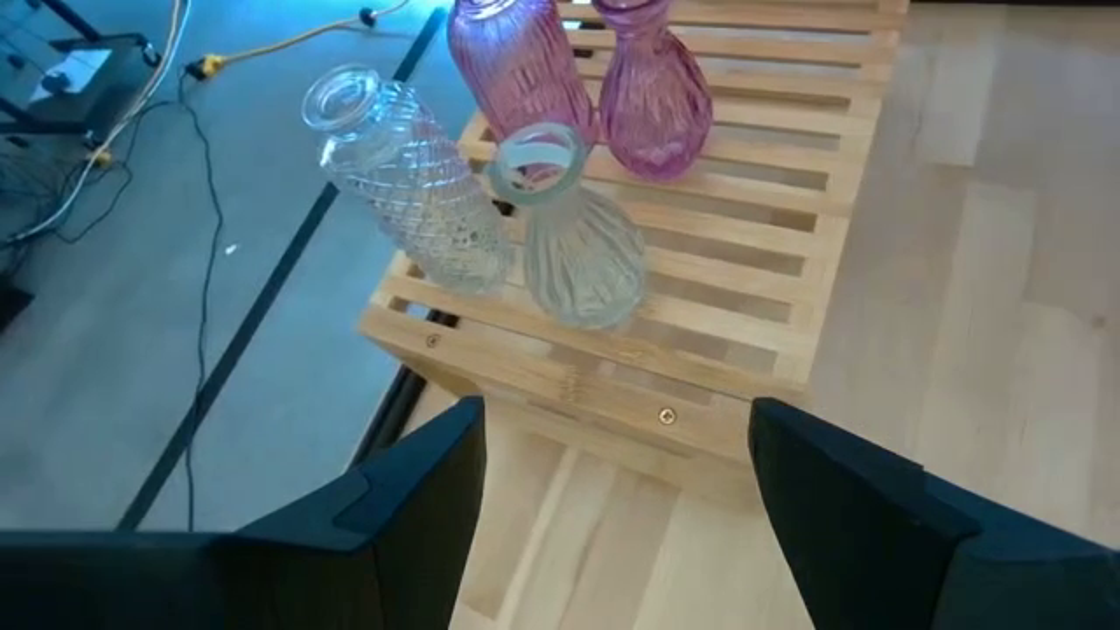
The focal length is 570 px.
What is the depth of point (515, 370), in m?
0.304
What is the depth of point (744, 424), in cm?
25.8
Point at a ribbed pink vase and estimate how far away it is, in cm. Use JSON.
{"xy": [655, 98], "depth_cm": 27.9}
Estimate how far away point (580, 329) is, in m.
0.300
